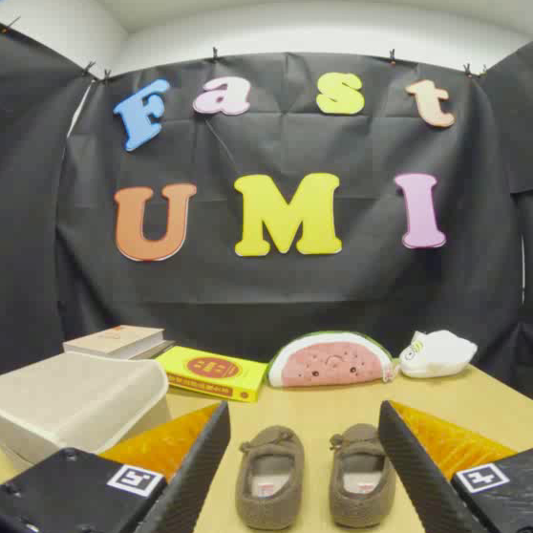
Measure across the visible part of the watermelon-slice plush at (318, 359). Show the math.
True size ≈ 28.3 cm
Edge pixels: (272, 361), (390, 356)
Size in pixels = sqrt((390 - 272)^2 + (361 - 356)^2) = 118 px
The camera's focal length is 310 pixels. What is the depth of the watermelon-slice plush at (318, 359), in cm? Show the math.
Depth = focal length * true size / size in pixels = 310 * 28.3 / 118 = 74.3 cm
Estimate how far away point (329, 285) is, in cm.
103.3
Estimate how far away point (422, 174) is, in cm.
104.6
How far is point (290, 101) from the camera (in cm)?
106.4
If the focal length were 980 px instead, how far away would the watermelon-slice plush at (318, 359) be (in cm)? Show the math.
Depth = focal length * true size / size in pixels = 980 * 28.3 / 118 = 235.0 cm
